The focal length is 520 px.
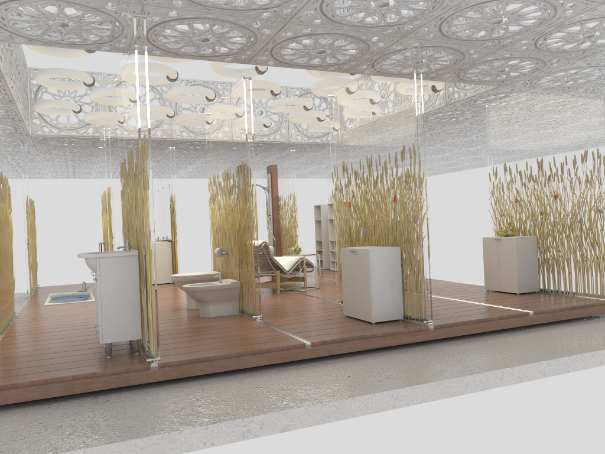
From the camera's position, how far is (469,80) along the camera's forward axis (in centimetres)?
684

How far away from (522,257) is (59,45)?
18.9 ft

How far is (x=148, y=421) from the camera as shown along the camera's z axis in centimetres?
314

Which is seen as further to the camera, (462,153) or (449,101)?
(462,153)

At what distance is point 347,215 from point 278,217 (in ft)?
18.4

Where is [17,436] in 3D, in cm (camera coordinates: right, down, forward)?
(-163, 120, 299)

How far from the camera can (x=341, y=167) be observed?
6.27 m

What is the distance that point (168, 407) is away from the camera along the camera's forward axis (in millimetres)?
3393

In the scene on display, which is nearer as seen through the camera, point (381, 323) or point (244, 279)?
point (381, 323)

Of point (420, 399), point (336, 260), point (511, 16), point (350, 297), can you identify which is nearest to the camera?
point (420, 399)

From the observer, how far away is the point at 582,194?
6128 millimetres

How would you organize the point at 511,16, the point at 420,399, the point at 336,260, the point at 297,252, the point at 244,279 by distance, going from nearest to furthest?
the point at 420,399 < the point at 511,16 < the point at 244,279 < the point at 336,260 < the point at 297,252

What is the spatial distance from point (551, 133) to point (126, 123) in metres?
5.00

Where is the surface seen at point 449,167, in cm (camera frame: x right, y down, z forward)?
(495, -200, 1765)

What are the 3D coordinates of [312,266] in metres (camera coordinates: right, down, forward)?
(0.18, 0.67, 8.88)

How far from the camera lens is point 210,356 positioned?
159 inches

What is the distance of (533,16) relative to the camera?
4.82 meters

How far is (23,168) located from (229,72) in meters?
4.61

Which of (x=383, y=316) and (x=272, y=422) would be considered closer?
(x=272, y=422)

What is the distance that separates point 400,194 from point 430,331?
1346 mm

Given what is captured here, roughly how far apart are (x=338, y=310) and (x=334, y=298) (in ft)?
3.15

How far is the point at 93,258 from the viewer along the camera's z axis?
4.11m

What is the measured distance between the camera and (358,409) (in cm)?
344
